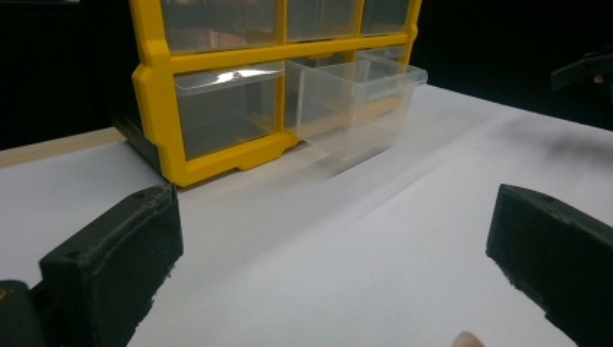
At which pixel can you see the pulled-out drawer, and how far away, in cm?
column 362, row 101, 27.8 centimetres
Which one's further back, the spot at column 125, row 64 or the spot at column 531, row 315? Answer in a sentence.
It would be the spot at column 125, row 64.
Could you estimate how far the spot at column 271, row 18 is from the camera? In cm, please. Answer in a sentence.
That's 29.5 centimetres.
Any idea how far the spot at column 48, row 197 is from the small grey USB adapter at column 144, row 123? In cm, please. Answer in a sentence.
I can't see the small grey USB adapter here.
